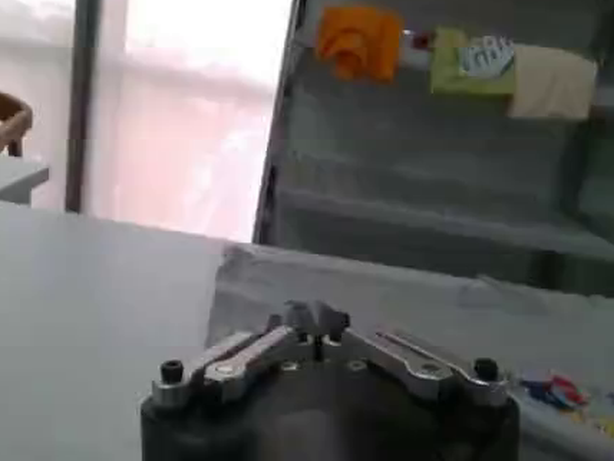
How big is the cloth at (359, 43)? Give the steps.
True size ≈ 18.3 cm
Edges: (317, 38), (399, 48)
Size in pixels = √((399 - 317)² + (48 - 38)²) = 83 px
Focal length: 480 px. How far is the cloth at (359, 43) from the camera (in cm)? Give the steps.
Distance from the camera = focal length · true size / size in pixels = 480 · 18.3 / 83 = 105.8 cm
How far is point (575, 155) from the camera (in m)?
1.454
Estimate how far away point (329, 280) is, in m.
0.532
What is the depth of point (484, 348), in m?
0.450
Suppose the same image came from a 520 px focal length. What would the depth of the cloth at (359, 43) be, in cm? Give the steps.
Distance from the camera = focal length · true size / size in pixels = 520 · 18.3 / 83 = 114.7 cm
